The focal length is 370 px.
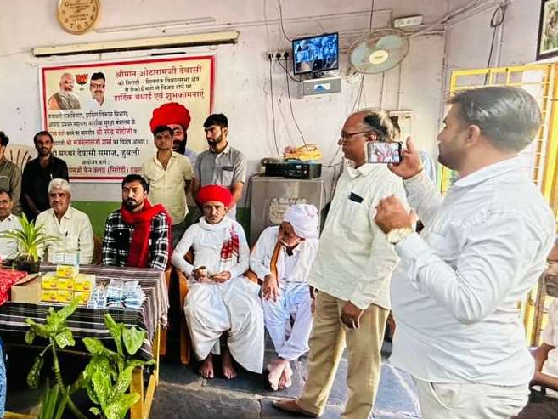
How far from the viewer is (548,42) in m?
2.54

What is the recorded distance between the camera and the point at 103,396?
4.42 feet

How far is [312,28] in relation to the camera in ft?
12.5

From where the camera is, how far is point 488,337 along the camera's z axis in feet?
3.79

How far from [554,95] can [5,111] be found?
5.21 m

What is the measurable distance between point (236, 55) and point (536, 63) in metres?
2.55

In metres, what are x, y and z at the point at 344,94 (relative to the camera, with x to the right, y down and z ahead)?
(0.65, -1.18, 3.92)

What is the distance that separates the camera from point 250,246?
380cm

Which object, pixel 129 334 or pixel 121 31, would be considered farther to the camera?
pixel 121 31

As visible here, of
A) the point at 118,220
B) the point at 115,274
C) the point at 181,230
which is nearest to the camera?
the point at 115,274

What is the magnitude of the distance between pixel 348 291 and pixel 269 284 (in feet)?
2.89

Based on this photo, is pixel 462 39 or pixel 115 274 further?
pixel 462 39

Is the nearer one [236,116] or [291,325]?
[291,325]

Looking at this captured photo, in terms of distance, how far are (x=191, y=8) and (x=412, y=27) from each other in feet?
7.33

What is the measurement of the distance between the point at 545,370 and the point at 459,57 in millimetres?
2849

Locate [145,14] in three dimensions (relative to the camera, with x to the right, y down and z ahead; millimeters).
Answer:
(-1457, -2114, 3860)

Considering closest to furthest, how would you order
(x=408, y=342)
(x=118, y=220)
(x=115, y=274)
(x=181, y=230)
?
(x=408, y=342) → (x=115, y=274) → (x=118, y=220) → (x=181, y=230)

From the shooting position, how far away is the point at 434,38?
12.5ft

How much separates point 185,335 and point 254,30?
3048 mm

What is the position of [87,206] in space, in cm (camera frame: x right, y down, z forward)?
(-230, -4, 422)

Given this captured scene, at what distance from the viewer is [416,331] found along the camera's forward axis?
4.11 ft

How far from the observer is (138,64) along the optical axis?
12.9ft

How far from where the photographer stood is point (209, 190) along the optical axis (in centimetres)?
267
